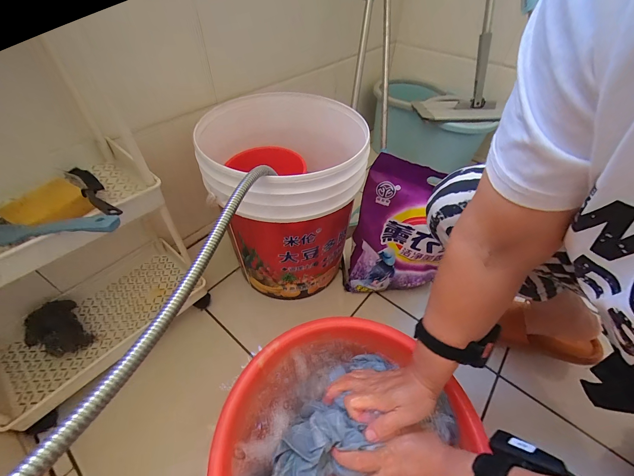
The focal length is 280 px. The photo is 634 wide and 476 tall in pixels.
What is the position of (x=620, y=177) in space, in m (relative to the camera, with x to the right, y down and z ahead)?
(0.179, -0.036, 0.166)

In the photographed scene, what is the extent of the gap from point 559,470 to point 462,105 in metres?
0.905

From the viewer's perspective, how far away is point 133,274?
65.7 centimetres

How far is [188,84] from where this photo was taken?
0.502 meters

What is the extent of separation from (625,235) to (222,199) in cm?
45.7

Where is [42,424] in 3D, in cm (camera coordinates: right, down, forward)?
(-46.6, 31.6, 47.8)

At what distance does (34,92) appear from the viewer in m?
0.431

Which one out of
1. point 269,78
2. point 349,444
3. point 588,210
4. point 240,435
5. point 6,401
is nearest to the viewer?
point 588,210

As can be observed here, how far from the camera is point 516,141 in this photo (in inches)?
8.60

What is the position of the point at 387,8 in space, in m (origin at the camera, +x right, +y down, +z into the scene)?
(0.195, -0.631, 0.775)

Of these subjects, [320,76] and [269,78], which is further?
[320,76]

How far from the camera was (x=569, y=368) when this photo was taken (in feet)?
2.023

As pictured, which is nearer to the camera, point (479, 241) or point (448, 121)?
point (479, 241)

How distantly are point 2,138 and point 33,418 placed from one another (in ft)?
1.592

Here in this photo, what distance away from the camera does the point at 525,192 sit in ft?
0.737

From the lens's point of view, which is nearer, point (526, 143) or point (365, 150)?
point (526, 143)

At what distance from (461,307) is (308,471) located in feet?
0.964

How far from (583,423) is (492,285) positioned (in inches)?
22.08

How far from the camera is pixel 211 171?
1.390ft

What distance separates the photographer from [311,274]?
0.608 meters

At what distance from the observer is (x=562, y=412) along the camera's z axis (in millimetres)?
606

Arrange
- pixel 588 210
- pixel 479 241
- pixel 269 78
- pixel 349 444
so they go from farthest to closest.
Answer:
pixel 269 78 → pixel 349 444 → pixel 479 241 → pixel 588 210

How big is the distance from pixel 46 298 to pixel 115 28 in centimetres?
52.1
